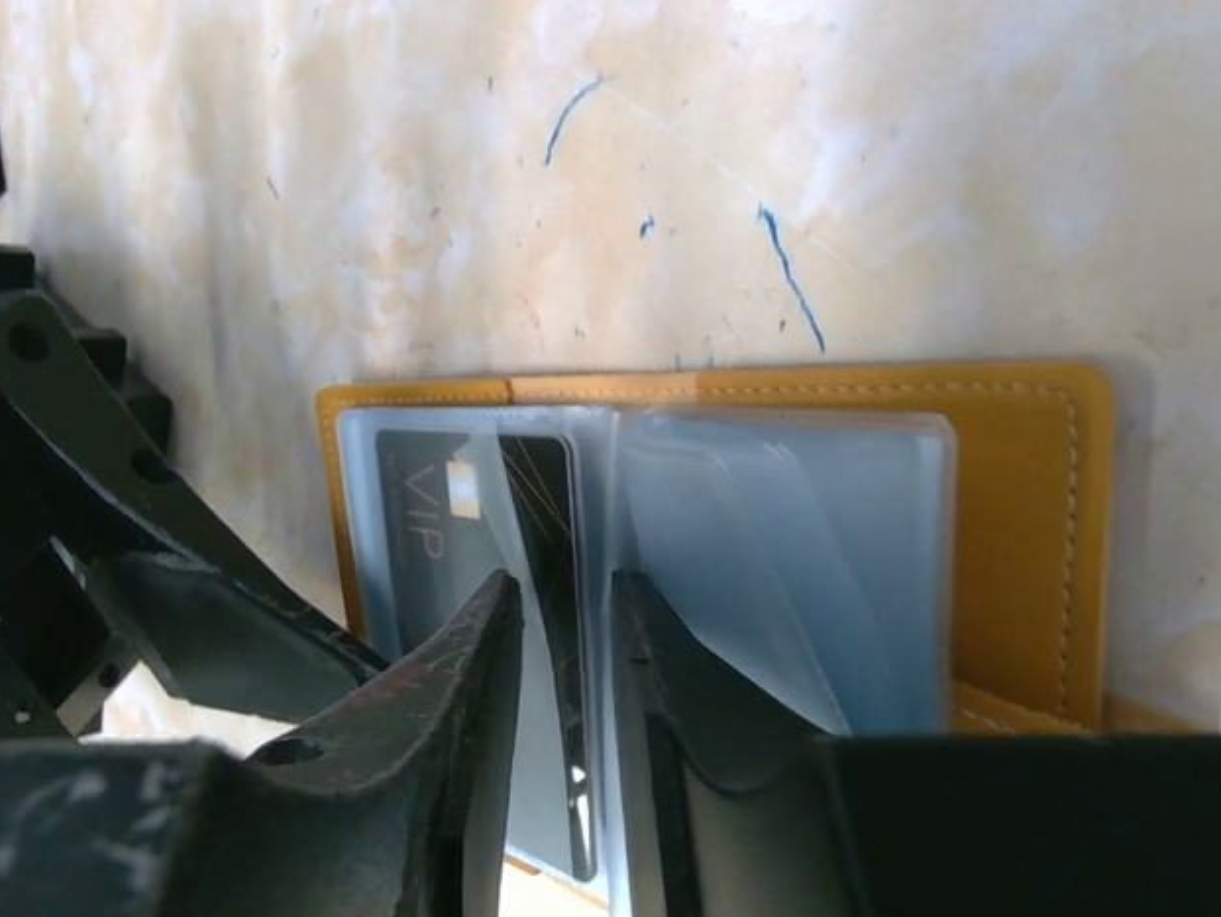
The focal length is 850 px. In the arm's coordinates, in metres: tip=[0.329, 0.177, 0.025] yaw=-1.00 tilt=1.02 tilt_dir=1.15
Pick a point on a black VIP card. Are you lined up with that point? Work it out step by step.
Black VIP card: at (442, 546)
Going straight down, the gripper lands at: (583, 586)
Gap right in the image ≈ -0.039 m
Gap up in the image ≈ 0.002 m
Image right, in the arm's axes = (cos(yaw), sin(yaw)) = (cos(-1.00), sin(-1.00)) = (0.540, -0.841)
Image up, in the arm's axes = (-sin(yaw), cos(yaw)) = (0.841, 0.540)
Move = gap right × image right + gap up × image up = -0.039 × (0.540, -0.841) + 0.002 × (0.841, 0.540) = (-0.019, 0.034) m
New position = tip + move = (0.329, 0.177) + (-0.019, 0.034) = (0.310, 0.211) m
Length of the move = √((-0.019)² + 0.034²) = 0.039 m
Lined up (within 0.02 m)? 0.039 ≥ 0.02, so no
